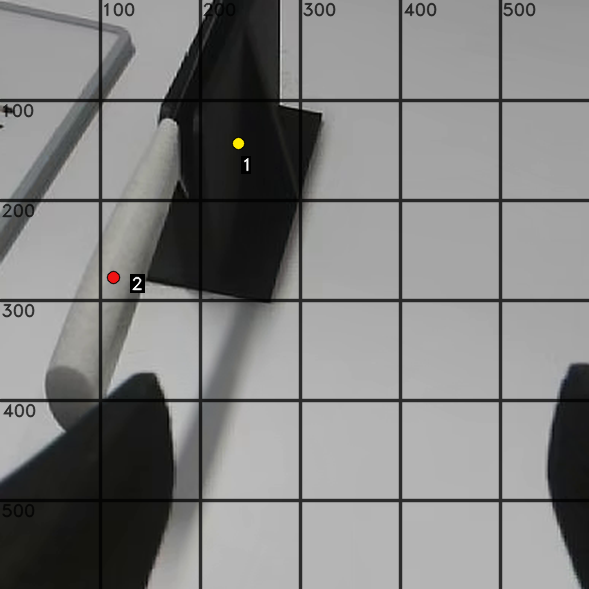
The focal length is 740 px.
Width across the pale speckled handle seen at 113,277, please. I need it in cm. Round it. 2
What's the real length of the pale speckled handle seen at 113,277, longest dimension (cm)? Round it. 13
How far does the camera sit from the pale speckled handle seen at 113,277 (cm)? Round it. 27
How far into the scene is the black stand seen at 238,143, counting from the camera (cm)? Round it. 40
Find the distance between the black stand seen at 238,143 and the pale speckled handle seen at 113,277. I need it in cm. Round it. 15
